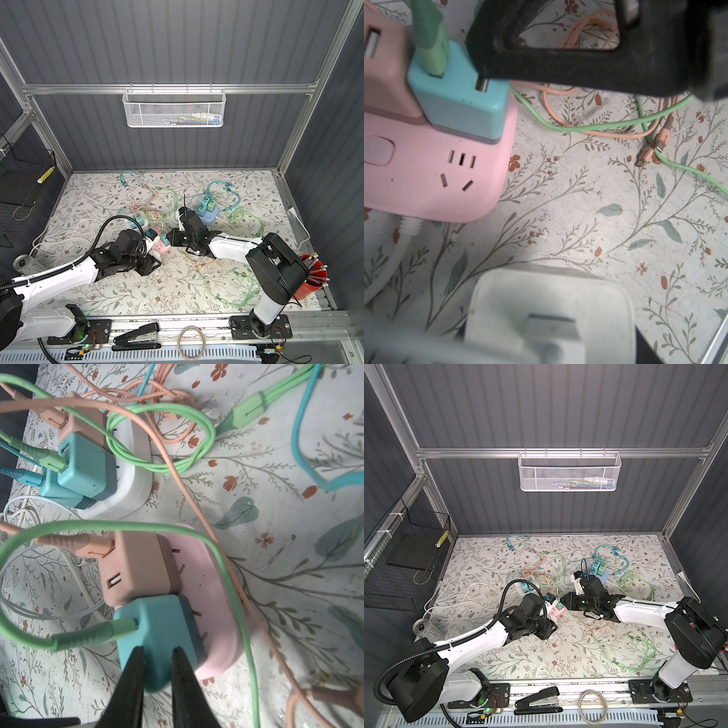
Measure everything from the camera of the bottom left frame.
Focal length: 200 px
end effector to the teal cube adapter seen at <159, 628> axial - 0.007 metres
